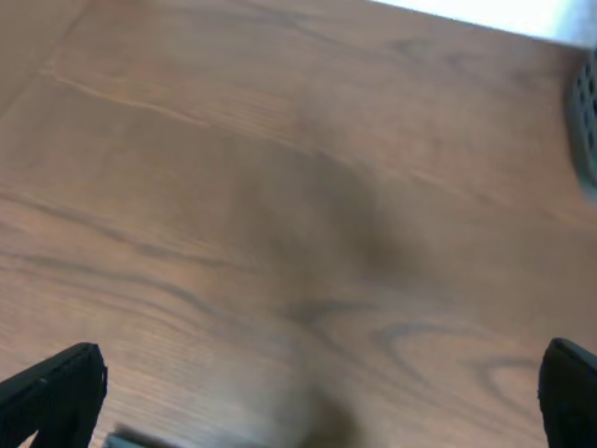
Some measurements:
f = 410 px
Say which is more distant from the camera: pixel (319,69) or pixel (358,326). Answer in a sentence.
Of pixel (319,69) and pixel (358,326), the one sitting further away is pixel (319,69).
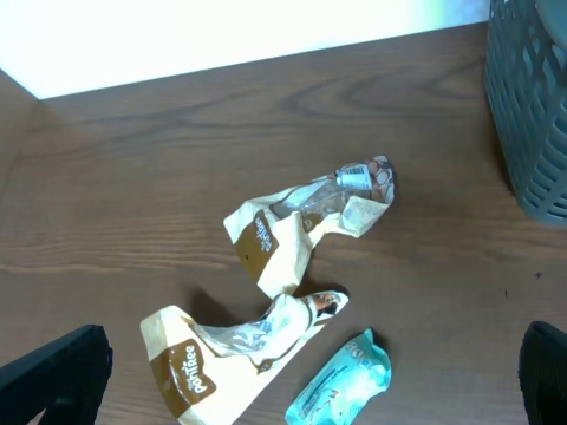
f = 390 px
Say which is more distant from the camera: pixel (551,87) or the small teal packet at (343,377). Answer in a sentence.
Of pixel (551,87) and the small teal packet at (343,377), the one sitting further away is the small teal packet at (343,377).
